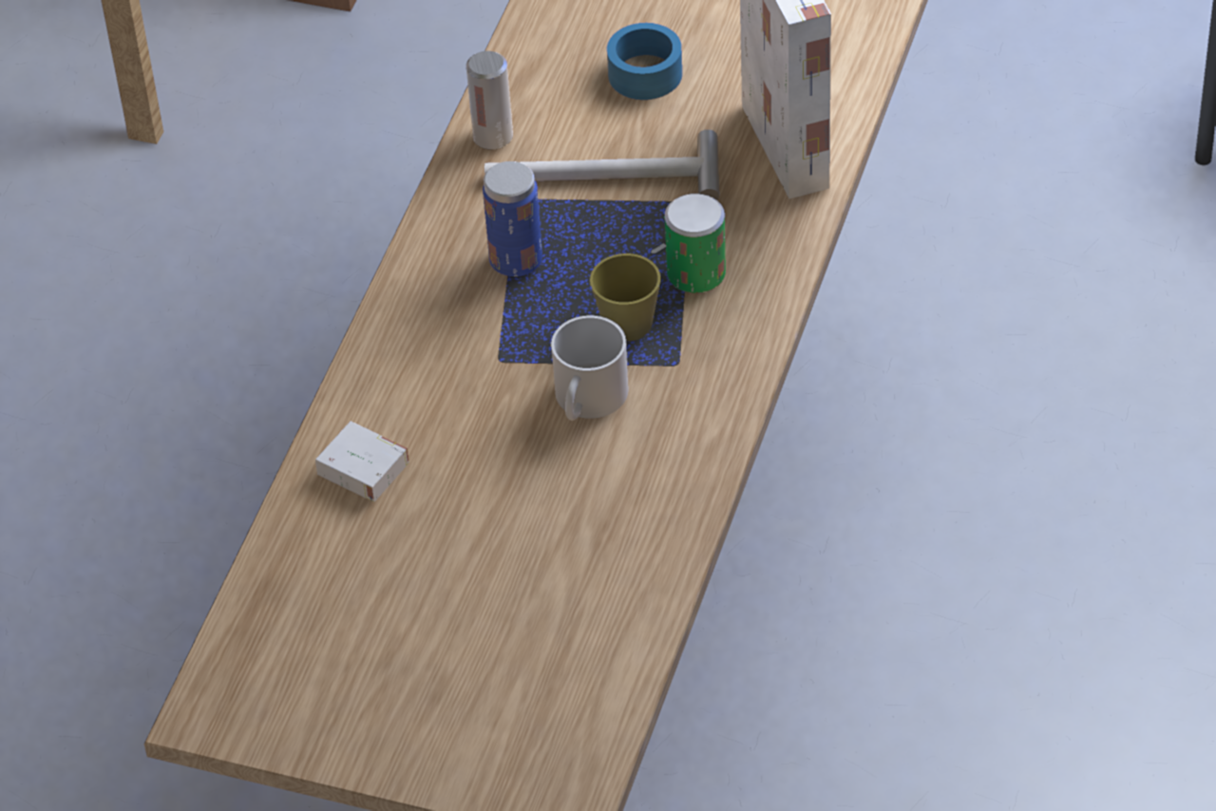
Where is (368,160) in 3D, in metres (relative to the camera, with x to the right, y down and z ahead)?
(-0.398, -0.405, 5.843)

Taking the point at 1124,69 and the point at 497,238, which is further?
the point at 1124,69

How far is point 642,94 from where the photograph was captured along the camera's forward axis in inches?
183.66

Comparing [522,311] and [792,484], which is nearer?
[522,311]

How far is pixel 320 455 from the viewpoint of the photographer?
424.0 centimetres

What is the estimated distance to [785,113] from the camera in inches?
174.88

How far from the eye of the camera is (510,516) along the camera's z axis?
4201mm

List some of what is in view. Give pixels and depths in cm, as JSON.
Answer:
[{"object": "box", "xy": [788, 87], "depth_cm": 439.2}]

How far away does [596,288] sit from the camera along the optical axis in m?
4.360

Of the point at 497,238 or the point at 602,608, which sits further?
the point at 497,238

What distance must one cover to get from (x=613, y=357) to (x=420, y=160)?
158.1 centimetres

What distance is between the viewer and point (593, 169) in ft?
14.953

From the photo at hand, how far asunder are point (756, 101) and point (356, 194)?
136.4 centimetres

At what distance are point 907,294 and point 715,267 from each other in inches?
48.50

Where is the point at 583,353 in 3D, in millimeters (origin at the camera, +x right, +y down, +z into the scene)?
(-30, -64, 4339)

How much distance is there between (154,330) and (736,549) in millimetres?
1034

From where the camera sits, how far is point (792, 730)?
16.495ft

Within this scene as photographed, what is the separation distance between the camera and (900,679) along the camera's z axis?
5081mm
